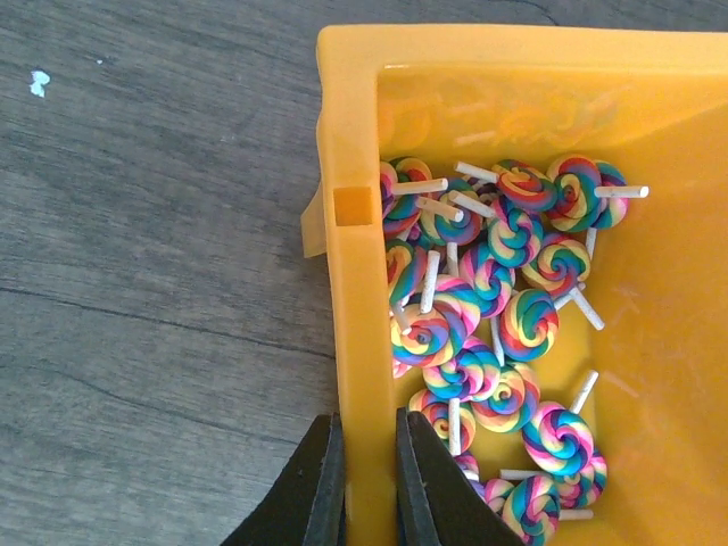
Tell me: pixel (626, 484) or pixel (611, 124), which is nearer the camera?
pixel (611, 124)
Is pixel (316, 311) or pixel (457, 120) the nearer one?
pixel (457, 120)
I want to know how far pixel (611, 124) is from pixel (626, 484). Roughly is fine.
5 inches
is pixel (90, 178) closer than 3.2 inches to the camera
no
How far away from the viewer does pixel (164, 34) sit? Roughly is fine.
6 inches
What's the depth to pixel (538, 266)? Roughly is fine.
6 inches
